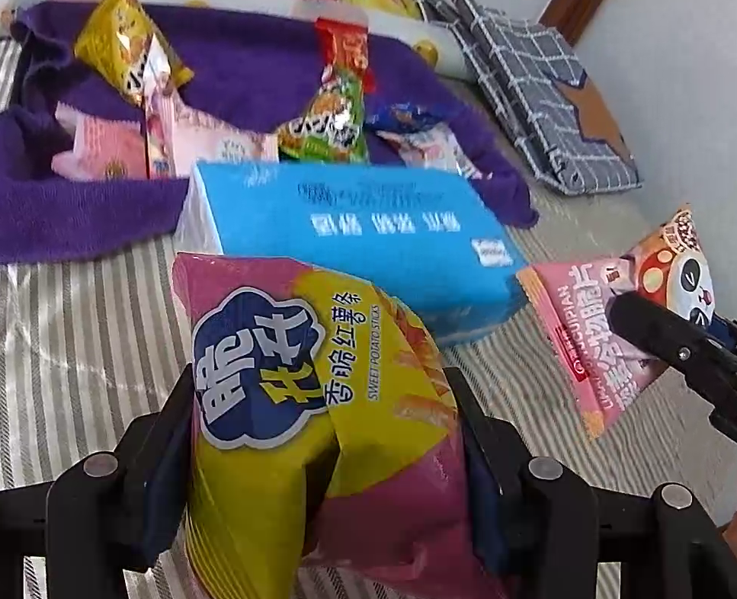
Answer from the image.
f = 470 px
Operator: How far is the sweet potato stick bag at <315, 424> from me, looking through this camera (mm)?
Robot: 84
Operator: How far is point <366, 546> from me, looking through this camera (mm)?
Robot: 86
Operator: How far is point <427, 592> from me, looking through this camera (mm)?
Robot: 86
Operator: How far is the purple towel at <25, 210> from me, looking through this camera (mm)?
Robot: 156
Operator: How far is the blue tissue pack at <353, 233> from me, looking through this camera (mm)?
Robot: 184
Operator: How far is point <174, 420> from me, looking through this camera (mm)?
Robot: 88
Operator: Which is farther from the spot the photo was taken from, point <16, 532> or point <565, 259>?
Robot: point <565, 259>
